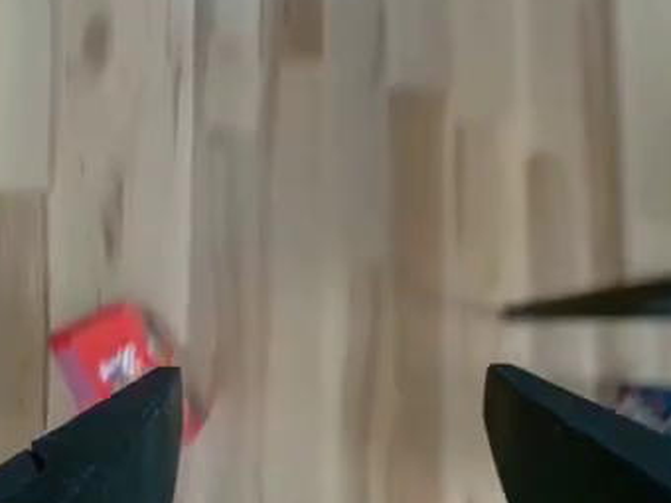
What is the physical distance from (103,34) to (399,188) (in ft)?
0.740

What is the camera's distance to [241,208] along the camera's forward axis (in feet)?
1.384

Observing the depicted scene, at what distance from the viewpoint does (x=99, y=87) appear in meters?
0.421

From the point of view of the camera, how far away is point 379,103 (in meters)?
0.444

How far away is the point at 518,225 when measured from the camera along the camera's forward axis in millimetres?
444

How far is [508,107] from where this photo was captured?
455 millimetres

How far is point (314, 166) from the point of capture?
43.2 cm

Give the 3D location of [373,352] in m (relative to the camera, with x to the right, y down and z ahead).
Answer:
(0.024, 0.066, 0.419)

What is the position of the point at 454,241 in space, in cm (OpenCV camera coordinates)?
(7.9, -0.6, 43.7)

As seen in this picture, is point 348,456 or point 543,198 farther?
point 543,198

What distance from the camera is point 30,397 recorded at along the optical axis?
387mm

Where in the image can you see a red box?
(123, 369)

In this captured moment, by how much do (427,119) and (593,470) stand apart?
1.276 feet

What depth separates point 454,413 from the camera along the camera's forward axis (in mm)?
420

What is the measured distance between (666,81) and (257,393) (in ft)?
1.168

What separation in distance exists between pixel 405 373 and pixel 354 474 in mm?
73

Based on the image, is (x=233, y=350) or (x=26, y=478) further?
(x=233, y=350)

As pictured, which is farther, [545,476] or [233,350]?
[233,350]
